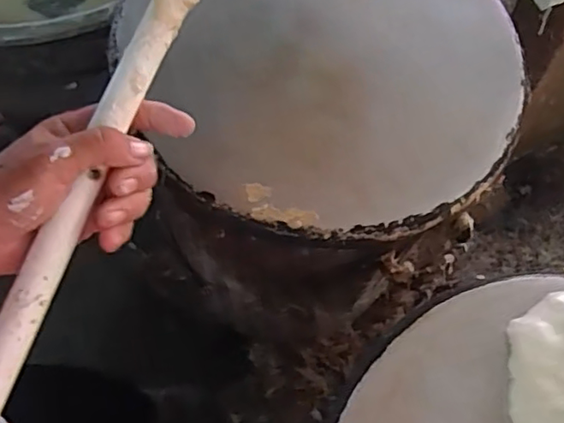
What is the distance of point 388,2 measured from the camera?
0.571 metres

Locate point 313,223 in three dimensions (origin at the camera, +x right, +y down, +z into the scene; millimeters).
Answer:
(26, 9, 485)

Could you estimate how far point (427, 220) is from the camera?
0.500 metres

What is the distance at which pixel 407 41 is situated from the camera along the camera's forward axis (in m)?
0.555

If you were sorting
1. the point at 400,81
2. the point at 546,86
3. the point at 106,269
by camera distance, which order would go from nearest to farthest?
the point at 400,81, the point at 546,86, the point at 106,269

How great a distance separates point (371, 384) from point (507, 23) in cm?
37.9

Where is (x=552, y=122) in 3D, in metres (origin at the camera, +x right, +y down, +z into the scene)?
(0.550, -0.181, 1.171)

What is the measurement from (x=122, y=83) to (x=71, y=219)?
0.270 feet

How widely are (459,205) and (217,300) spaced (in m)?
0.412

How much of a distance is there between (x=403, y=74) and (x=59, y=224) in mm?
343

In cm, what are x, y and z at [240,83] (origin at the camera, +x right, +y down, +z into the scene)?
(-3.6, -11.5, 52.4)

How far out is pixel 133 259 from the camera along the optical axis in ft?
3.796

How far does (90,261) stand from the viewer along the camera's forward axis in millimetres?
1144

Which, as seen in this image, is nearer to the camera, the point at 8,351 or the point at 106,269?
the point at 8,351

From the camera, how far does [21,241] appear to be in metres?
0.323

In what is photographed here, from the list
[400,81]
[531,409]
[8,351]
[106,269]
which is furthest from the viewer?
[106,269]

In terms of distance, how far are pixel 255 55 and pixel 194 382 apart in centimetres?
82.1

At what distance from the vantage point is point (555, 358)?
1.406 ft

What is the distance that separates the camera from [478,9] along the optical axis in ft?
1.893

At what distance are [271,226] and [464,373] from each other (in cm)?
18.4

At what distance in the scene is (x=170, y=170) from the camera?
49.7 centimetres

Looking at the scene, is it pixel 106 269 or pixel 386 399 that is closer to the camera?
pixel 386 399

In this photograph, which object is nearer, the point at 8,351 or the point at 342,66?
the point at 8,351
